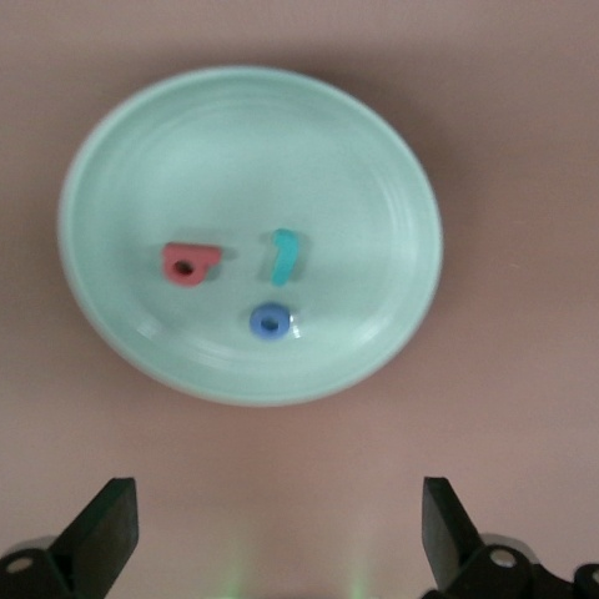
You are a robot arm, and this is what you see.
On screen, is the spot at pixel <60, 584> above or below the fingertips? below
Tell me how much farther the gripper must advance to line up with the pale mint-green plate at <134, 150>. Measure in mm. 85
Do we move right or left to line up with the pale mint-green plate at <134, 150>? left
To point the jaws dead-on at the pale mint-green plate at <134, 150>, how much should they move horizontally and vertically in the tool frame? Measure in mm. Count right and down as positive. [-78, -132]
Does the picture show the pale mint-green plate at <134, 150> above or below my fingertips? above
